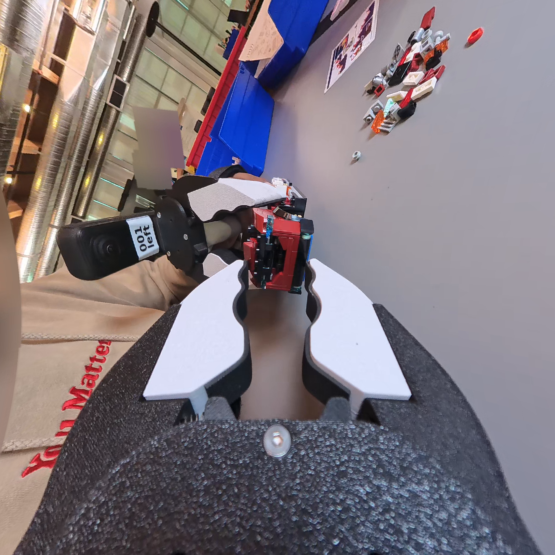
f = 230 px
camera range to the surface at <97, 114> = 483.3 centimetres
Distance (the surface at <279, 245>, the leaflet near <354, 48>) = 35.5 centimetres
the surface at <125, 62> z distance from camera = 497.1 centimetres
